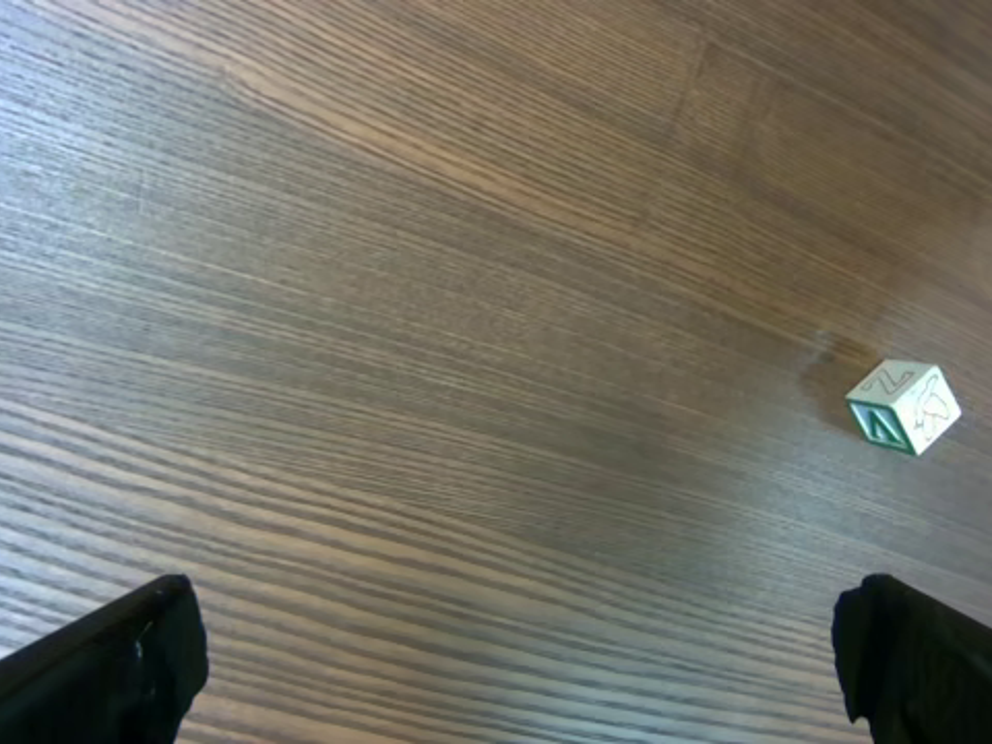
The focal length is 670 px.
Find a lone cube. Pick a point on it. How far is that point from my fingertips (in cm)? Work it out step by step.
Where the fingertips would meet: at (522, 610), depth ≈ 9.5 cm
Lone cube: at (904, 406), depth ≈ 28.9 cm
Ahead = object depth - fingertip depth = 28.9 - 9.5 = 19.4 cm
Right of the fingertips ≈ 16.3 cm
Down from the fingertips ≈ -1.9 cm
Straight-line distance = √(ahead² + right² + down²) = √(19.4² + 16.3² + (-1.9)²) = 25.4 cm
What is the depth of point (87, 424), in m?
0.224
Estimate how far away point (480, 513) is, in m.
0.269
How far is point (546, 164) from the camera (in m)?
0.264
